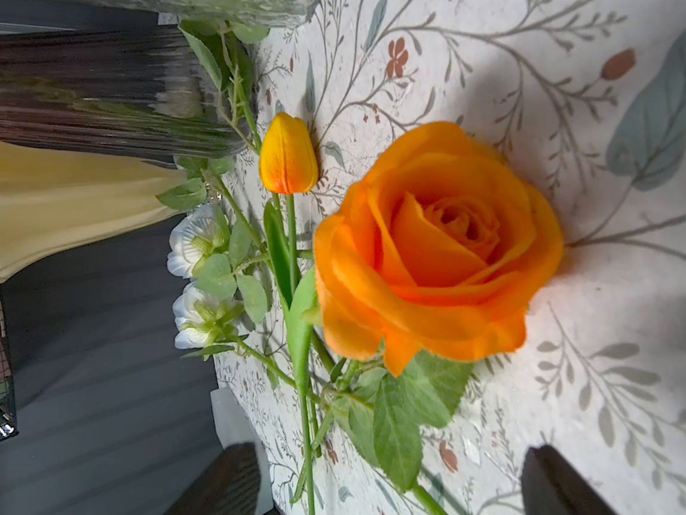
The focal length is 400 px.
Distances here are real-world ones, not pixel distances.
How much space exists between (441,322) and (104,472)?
84.6cm

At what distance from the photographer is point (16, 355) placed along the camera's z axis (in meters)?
0.72

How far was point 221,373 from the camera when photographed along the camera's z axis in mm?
743

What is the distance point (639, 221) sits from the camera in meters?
0.09

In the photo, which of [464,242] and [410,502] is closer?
[464,242]

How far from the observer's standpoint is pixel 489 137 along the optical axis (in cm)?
13.0

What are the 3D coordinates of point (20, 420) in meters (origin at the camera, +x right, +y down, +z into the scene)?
(-0.500, 0.236, 0.719)

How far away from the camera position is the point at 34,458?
724mm

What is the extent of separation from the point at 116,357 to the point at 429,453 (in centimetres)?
72.4

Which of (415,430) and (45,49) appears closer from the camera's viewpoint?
(415,430)

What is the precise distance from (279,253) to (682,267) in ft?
0.74

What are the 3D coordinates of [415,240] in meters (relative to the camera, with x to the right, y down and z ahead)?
(0.019, -0.004, 0.103)

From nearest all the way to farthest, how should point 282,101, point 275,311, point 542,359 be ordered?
point 542,359, point 282,101, point 275,311

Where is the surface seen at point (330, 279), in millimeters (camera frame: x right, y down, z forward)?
(-3, 5, 112)

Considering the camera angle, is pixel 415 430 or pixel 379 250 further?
pixel 415 430

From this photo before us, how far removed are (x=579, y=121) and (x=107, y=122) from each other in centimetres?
33.7

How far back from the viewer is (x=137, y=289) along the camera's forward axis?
0.79 m

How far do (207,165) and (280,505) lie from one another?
375 mm

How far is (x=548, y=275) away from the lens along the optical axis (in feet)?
0.33

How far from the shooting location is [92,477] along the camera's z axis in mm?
750

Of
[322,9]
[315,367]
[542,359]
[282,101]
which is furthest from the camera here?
[315,367]

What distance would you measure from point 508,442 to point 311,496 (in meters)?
0.23

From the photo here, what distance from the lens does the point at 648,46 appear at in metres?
0.08
